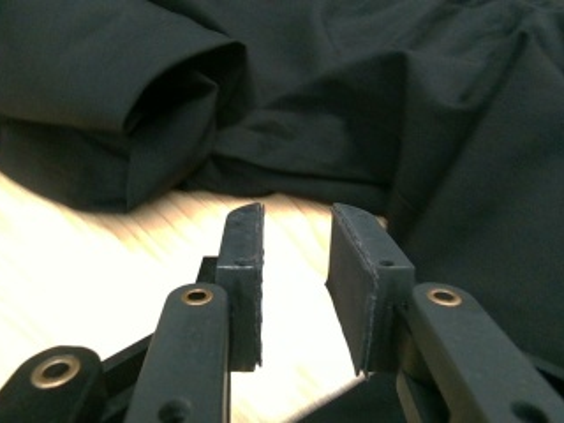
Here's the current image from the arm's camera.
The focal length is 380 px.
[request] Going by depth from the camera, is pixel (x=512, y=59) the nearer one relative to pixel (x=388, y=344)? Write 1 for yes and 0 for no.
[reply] 0
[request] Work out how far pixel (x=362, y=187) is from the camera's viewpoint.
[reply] 18.1 centimetres
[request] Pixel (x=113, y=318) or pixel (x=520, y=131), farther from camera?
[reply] pixel (x=113, y=318)
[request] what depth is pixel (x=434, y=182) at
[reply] 14.0 centimetres
